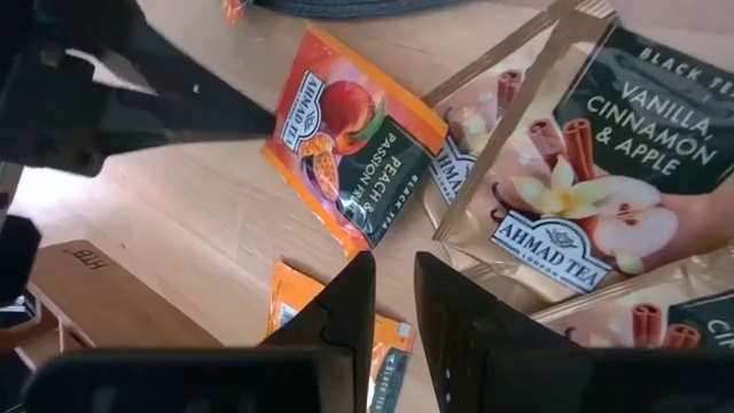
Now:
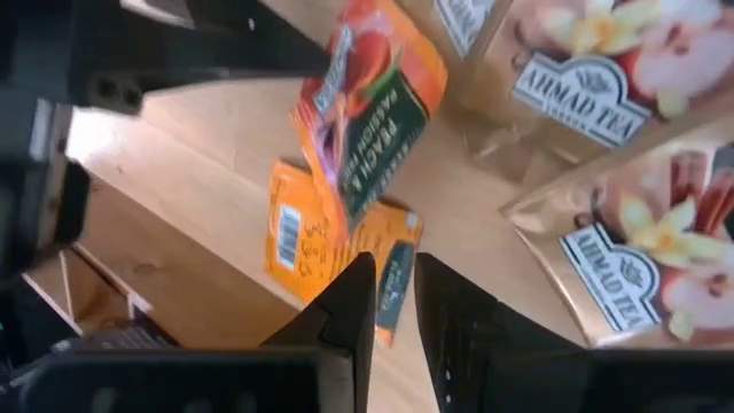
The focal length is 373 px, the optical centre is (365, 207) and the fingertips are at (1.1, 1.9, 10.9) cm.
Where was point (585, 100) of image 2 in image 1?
[555, 252]
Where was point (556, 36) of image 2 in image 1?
[528, 200]
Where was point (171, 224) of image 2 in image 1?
[170, 302]
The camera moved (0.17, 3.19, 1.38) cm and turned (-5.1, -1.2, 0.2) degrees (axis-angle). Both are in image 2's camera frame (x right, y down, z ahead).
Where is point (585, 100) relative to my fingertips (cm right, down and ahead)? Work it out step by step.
Match in image 1: (555, 252)
Lens distortion: small
Without the rotation = (555, 252) rotated by (5.1, 1.2, -0.2) degrees = (564, 218)
Parallax in y = 218 − 100 = 118 px
Pixels from centre = 218 − 207 = 11 px
Depth = (focal length × move down − pixels from centre × move ahead) / parallax = (373 × 3.19 − 11 × 1.38) / 118 = (1189.87 − 15.18) / 118 = 1174.69 / 118 = 10.0 cm
Right of the camera = (x − centre x) × depth / focal length = (585 − 365) × 10.0 / 373 = 5.9 cm
Down from the camera = (y − centre y) × depth / focal length = (100 − 207) × 10.0 / 373 = -2.9 cm
Offset = (right, down, depth) − fingertips = (5.9, -2.9, 10.0) − (1.1, 1.9, 10.9) = (4.8, -4.8, -0.9) cm
Would closing now pinch that exact spot? no
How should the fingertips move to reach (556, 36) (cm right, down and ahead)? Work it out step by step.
Match in image 1: (528, 200)
Lens distortion: small
Without the rotation = (528, 200) rotated by (5.1, 1.2, -0.2) degrees = (538, 166)
Parallax in y = 166 − 36 = 130 px
Pixels from centre = 166 − 207 = -41 px
Depth = (focal length × move down − pixels from centre × move ahead) / parallax = (373 × 3.19 − (-41) × 1.38) / 130 = (1189.87 − (-56.58)) / 130 = 1246.45 / 130 = 9.6 cm
Right of the camera = (x − centre x) × depth / focal length = (556 − 365) × 9.6 / 373 = 4.9 cm
Down from the camera = (y − centre y) × depth / focal length = (36 − 207) × 9.6 / 373 = -4.4 cm
Offset = (right, down, depth) − fingertips = (4.9, -4.4, 9.6) − (1.1, 1.9, 10.9) = (3.8, -6.3, -1.3) cm
Would closing now pinch that exact spot? no
